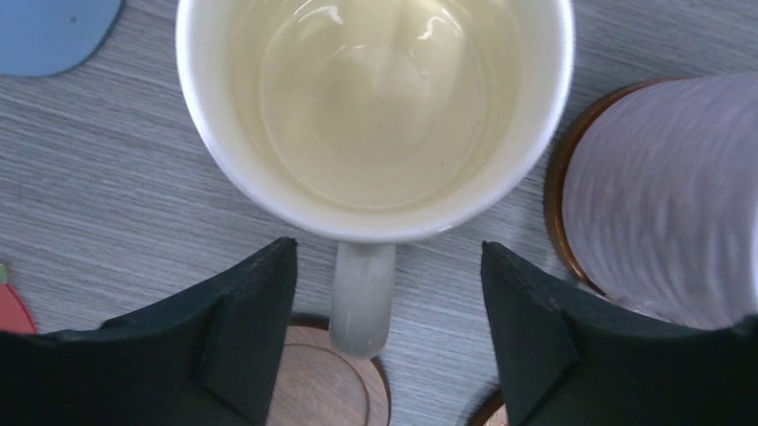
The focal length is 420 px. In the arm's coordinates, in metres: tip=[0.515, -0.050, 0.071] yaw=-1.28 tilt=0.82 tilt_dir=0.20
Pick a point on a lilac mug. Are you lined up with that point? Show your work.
Lilac mug: pixel (669, 197)
Spot straight below the gripper: (387, 249)
Offset right in the image ≈ 0.083 m
Offset up in the image ≈ 0.020 m
Image right, in the arm's axes = (cos(yaw), sin(yaw)) = (cos(-1.28), sin(-1.28)) = (0.287, -0.958)
Image up, in the arm's axes = (-sin(yaw), cos(yaw)) = (0.958, 0.287)
Move = offset right · image right + offset up · image up = 0.083 · (0.287, -0.958) + 0.020 · (0.958, 0.287) = (0.043, -0.074) m
Target = tip + move = (0.515, -0.050) + (0.043, -0.074) = (0.558, -0.124) m
Length of the move = √(0.043² + (-0.074)²) = 0.086 m
Lined up (within 0.02 m)? 0.086 ≥ 0.02, so no
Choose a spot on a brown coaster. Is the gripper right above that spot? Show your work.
Brown coaster: pixel (561, 187)
Spot straight below the gripper: (387, 249)
Offset right in the image ≈ 0.081 m
Offset up in the image ≈ 0.022 m
Image right, in the arm's axes = (cos(yaw), sin(yaw)) = (cos(-1.28), sin(-1.28)) = (0.287, -0.958)
Image up, in the arm's axes = (-sin(yaw), cos(yaw)) = (0.958, 0.287)
Move = offset right · image right + offset up · image up = 0.081 · (0.287, -0.958) + 0.022 · (0.958, 0.287) = (0.044, -0.071) m
Target = tip + move = (0.515, -0.050) + (0.044, -0.071) = (0.559, -0.121) m
Length of the move = √(0.044² + (-0.071)²) = 0.084 m
Lined up (within 0.02 m)? 0.084 ≥ 0.02, so no
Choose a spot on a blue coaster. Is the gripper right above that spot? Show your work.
Blue coaster: pixel (46, 15)
Spot straight below the gripper: (387, 249)
Offset right in the image ≈ -0.138 m
Offset up in the image ≈ 0.093 m
Image right, in the arm's axes = (cos(yaw), sin(yaw)) = (cos(-1.28), sin(-1.28)) = (0.287, -0.958)
Image up, in the arm's axes = (-sin(yaw), cos(yaw)) = (0.958, 0.287)
Move = offset right · image right + offset up · image up = -0.138 · (0.287, -0.958) + 0.093 · (0.958, 0.287) = (0.049, 0.159) m
Target = tip + move = (0.515, -0.050) + (0.049, 0.159) = (0.564, 0.109) m
Length of the move = √(0.049² + 0.159²) = 0.166 m
Lined up (within 0.02 m)? 0.166 ≥ 0.02, so no
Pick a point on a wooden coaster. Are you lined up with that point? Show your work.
Wooden coaster: pixel (324, 394)
Spot straight below the gripper: (387, 249)
Offset right in the image ≈ -0.025 m
Offset up in the image ≈ -0.078 m
Image right, in the arm's axes = (cos(yaw), sin(yaw)) = (cos(-1.28), sin(-1.28)) = (0.287, -0.958)
Image up, in the arm's axes = (-sin(yaw), cos(yaw)) = (0.958, 0.287)
Move = offset right · image right + offset up · image up = -0.025 · (0.287, -0.958) + (-0.078) · (0.958, 0.287) = (-0.082, 0.002) m
Target = tip + move = (0.515, -0.050) + (-0.082, 0.002) = (0.433, -0.048) m
Length of the move = √((-0.082)² + 0.002²) = 0.082 m
Lined up (within 0.02 m)? 0.082 ≥ 0.02, so no
